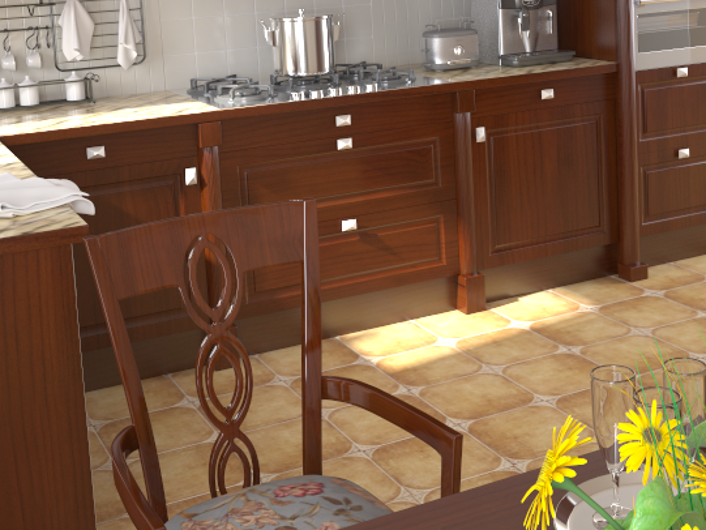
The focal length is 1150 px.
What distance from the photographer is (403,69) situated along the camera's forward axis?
12.8ft

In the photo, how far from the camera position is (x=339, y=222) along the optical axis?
12.5 feet

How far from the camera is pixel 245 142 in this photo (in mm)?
3611

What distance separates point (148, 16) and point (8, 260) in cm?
200

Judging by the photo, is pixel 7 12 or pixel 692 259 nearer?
pixel 7 12

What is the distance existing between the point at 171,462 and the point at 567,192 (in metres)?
1.79

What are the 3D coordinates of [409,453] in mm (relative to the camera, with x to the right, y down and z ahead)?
(146, 475, 3060)

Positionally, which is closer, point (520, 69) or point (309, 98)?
point (309, 98)

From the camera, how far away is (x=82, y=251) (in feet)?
11.4

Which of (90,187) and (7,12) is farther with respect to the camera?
(7,12)

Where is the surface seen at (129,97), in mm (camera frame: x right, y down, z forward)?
(-757, -567, 3918)

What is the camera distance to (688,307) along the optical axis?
3.97 metres

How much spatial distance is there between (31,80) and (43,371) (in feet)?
6.19

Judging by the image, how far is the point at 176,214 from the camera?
3.58 m

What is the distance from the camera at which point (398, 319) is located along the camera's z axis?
4016 millimetres

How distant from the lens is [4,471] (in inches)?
88.2

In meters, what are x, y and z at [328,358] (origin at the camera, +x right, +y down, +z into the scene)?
(-0.08, 0.29, 3.75)

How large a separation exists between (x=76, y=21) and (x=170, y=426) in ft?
4.53

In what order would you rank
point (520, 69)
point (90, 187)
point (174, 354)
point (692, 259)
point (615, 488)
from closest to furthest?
1. point (615, 488)
2. point (90, 187)
3. point (174, 354)
4. point (520, 69)
5. point (692, 259)

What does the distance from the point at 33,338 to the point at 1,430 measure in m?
0.17

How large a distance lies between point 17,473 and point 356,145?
181cm

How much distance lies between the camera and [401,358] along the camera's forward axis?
3.70 meters

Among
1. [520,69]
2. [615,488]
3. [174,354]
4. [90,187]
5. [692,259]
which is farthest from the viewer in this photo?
[692,259]
